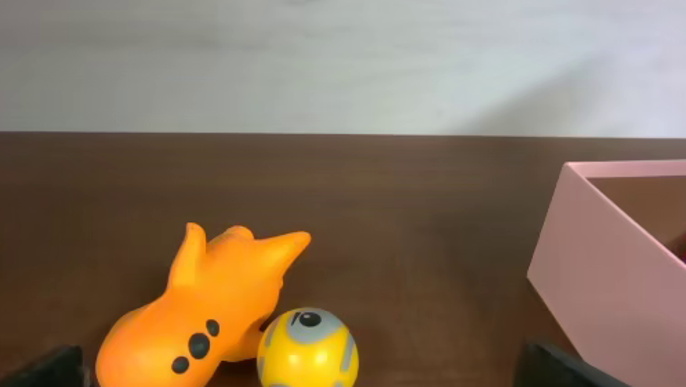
* **nearest pick (pixel (22, 224), pixel (218, 304)):** Pixel (218, 304)
* **distance from pixel (31, 319) to pixel (91, 24):** 39.4 cm
* **distance between pixel (22, 224) and pixel (182, 317):** 27.8 cm
* **true distance pixel (175, 64) to pixel (218, 304):** 40.8 cm
* **pixel (91, 24) depth from viewpoint:** 54.0 cm
* **pixel (182, 317) observed depth:** 24.5 cm
* **depth to pixel (175, 64):** 56.8 cm
* **pixel (7, 57) distance from viewpoint:** 55.6 cm
